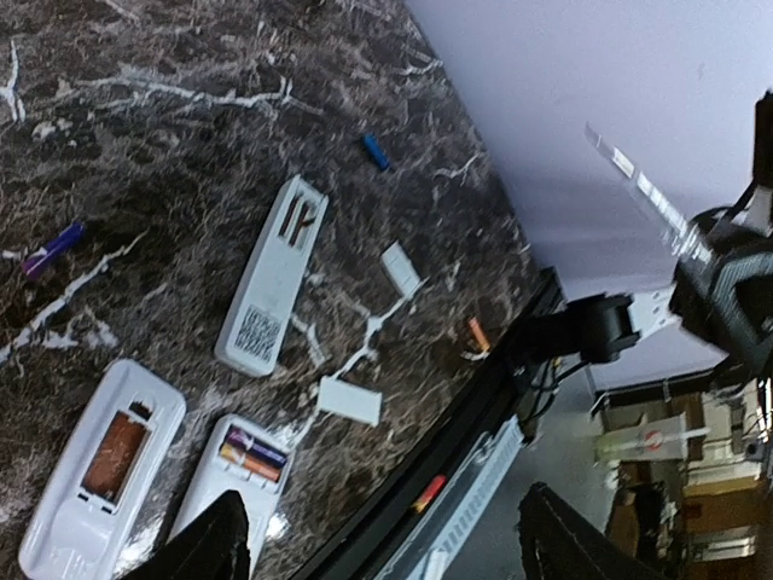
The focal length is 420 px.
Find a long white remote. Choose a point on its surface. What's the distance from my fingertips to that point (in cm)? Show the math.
Where the fingertips would meet: pixel (386, 511), depth: about 9.2 cm
Long white remote: pixel (254, 331), depth: about 24.4 cm
Ahead = object depth - fingertip depth = 24.4 - 9.2 = 15.2 cm
Right of the fingertips: about -7.6 cm
Down from the fingertips: about -3.0 cm
Straight-line distance = sqrt(ahead^2 + right^2 + down^2) = sqrt(15.2^2 + (-7.6)^2 + (-3.0)^2) = 17.3 cm
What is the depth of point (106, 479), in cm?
16.3
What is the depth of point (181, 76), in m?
0.27
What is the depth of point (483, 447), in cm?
41.3
